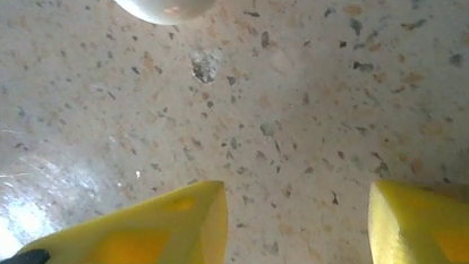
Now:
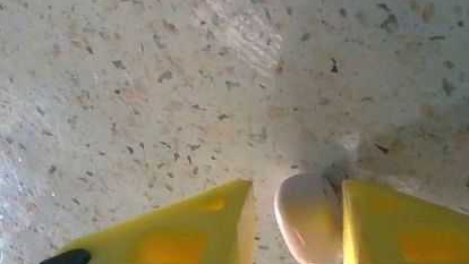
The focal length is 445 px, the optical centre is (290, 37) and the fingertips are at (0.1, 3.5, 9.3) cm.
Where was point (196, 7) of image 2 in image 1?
[218, 131]
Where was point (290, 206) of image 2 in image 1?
out of view
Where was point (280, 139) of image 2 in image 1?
[289, 254]
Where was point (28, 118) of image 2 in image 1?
[85, 197]
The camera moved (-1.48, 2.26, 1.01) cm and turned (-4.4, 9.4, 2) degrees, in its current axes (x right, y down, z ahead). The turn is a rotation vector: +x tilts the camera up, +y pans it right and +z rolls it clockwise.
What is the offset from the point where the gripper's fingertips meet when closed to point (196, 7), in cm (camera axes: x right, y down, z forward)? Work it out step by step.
Same point in image 1: (218, 131)
Lens distortion: small
With the camera's turn undone = (218, 131) rotated by (4.4, -9.4, -2) degrees = (145, 103)
Parallax in y = 103 - 7 = 96 px
Pixels from centre = 103 - 37 = 66 px
Depth = (focal length * move down - pixels from centre * move ahead) / parallax = (445 * 2.26 - 66 * 1.01) / 96 = (1005.7 - 66.66) / 96 = 939.04 / 96 = 9.8 cm
Right of the camera = (x - centre x) * depth / focal length = (196 - 290) * 9.8 / 445 = -2.1 cm
Down from the camera = (y - centre y) * depth / focal length = (7 - 37) * 9.8 / 445 = -0.7 cm
Offset = (right, down, depth) - fingertips = (-2.1, -0.7, 9.8) - (0.1, 3.5, 9.3) = (-2.2, -4.2, 0.5) cm
Between the fingers? no
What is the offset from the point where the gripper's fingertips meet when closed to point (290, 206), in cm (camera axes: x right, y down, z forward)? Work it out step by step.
Same point in image 1: out of view, so can't triangulate
Estimated depth ~ 9.8 cm
Right of the camera = (x - centre x) * depth / focal length = (290 - 290) * 9.8 / 445 = 0.0 cm
Down from the camera = (y - centre y) * depth / focal length = (206 - 37) * 9.8 / 445 = 3.7 cm
Offset = (right, down, depth) - fingertips = (0.0, 3.7, 9.8) - (0.1, 3.5, 9.3) = (-0.1, 0.2, 0.5) cm
Between the fingers? yes
